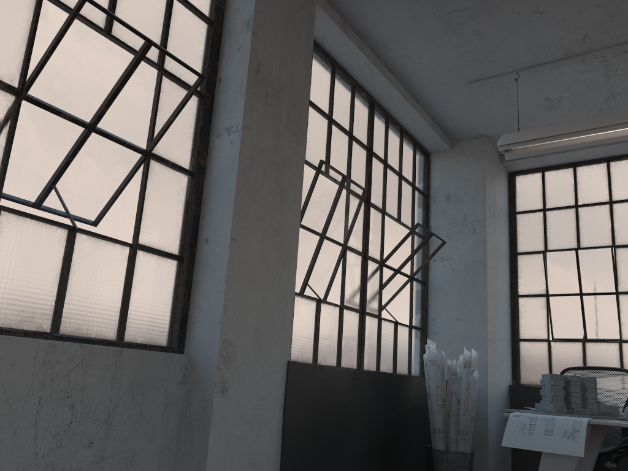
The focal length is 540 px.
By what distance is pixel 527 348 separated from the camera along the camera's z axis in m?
5.45

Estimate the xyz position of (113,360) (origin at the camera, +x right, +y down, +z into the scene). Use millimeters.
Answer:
(-833, 457, 2255)

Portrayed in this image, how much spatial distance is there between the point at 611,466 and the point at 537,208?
265 centimetres

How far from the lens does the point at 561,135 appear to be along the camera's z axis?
3.86m

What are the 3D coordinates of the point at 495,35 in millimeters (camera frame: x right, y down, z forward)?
(1285, -1522, 3842)

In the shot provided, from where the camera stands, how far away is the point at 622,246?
17.0ft

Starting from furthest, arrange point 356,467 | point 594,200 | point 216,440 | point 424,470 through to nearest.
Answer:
point 594,200
point 424,470
point 356,467
point 216,440

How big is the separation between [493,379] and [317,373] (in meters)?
2.42

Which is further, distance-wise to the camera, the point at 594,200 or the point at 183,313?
the point at 594,200

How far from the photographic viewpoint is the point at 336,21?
3.70 metres

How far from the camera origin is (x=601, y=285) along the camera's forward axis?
17.0 ft

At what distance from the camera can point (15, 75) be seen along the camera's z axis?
6.84ft

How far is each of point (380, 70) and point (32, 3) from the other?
2669mm

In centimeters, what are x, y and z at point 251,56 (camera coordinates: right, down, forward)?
(-33, -103, 289)

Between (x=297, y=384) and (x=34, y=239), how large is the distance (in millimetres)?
1539

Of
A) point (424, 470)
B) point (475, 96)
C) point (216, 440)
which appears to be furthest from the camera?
point (475, 96)

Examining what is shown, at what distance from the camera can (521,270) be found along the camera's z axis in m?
5.66

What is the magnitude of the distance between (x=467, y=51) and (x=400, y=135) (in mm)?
1168

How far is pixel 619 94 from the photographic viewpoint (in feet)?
14.7

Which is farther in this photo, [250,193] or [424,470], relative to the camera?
[424,470]

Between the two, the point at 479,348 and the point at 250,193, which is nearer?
the point at 250,193

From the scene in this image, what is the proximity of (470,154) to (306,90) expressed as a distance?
2589 mm

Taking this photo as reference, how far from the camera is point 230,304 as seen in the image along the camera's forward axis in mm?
2611
